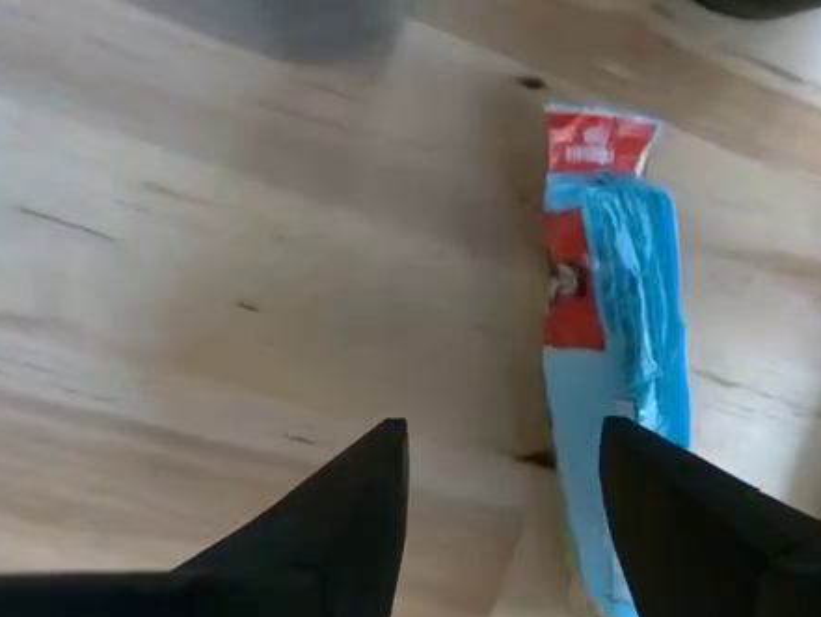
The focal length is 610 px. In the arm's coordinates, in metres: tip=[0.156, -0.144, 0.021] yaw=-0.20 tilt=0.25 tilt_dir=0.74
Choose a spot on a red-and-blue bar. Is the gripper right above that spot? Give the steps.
Red-and-blue bar: at (605, 336)
Spot straight below the gripper: (467, 390)
Error right in the image ≈ 0.025 m
Error up in the image ≈ 0.016 m
Image right, in the arm's axes = (cos(yaw), sin(yaw)) = (cos(-0.20), sin(-0.20)) = (0.980, -0.199)
Image up, in the arm's axes = (-sin(yaw), cos(yaw)) = (0.199, 0.980)
Move = error right · image right + error up · image up = 0.025 · (0.980, -0.199) + 0.016 · (0.199, 0.980) = (0.028, 0.011) m
New position = tip + move = (0.156, -0.144) + (0.028, 0.011) = (0.184, -0.133) m
Length of the move = √(0.028² + 0.011²) = 0.030 m
Lined up (within 0.02 m)? 0.030 ≥ 0.02, so no
